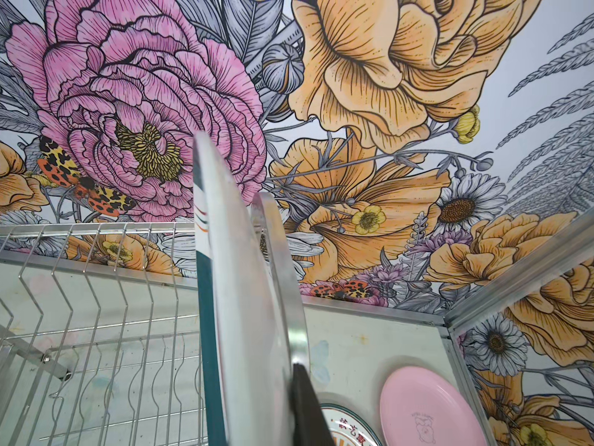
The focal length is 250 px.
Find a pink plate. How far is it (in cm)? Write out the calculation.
Pixel: (426, 412)
Endpoints: (380, 406), (468, 406)
Apparent span = 468 − 380 = 88 px
True span ≈ 17.4 cm
Depth = focal length × true span ÷ apparent span = 250 × 17.4 ÷ 88 = 49.4 cm
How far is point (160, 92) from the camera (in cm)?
32.7
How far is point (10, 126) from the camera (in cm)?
37.2
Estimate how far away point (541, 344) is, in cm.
46.8
